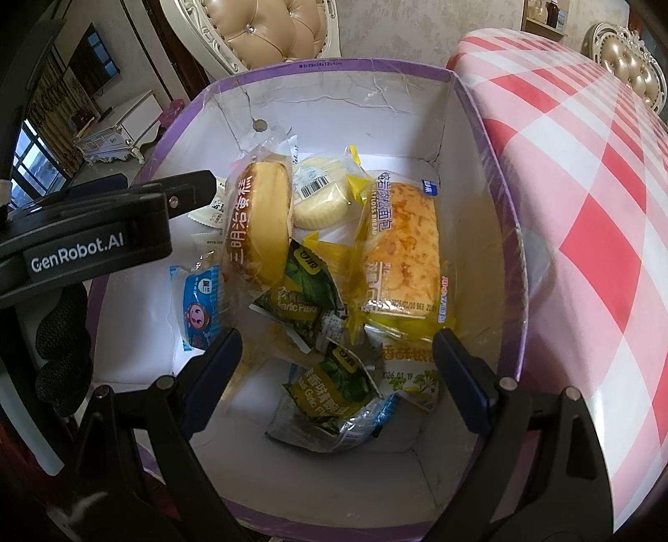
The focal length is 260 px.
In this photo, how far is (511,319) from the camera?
8.4cm

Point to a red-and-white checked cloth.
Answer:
[585,209]

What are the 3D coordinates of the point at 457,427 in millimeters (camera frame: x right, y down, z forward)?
(62, 85, 100)

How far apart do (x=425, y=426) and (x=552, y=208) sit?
159mm

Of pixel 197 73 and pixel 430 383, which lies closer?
pixel 430 383

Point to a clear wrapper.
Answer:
(263, 221)

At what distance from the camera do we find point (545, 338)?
71mm

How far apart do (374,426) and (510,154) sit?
0.590 ft

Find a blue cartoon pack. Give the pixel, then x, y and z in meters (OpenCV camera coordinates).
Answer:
[201, 304], at (-0.099, 0.032, 0.166)

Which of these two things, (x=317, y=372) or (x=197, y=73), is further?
(x=197, y=73)

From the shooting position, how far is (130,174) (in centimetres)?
146.1

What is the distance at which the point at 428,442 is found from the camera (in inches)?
5.19

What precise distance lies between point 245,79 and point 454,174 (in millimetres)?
204

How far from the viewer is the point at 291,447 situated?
147 millimetres

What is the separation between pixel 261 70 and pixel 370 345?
24.0 centimetres

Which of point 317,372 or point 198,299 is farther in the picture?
point 198,299

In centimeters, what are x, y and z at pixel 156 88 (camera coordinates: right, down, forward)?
(-144.0, -138.6, 131.1)

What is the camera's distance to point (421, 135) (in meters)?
0.21

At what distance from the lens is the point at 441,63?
743mm

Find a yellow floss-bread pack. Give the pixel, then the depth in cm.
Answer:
[401,250], 13.7 cm

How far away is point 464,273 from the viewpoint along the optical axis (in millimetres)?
139
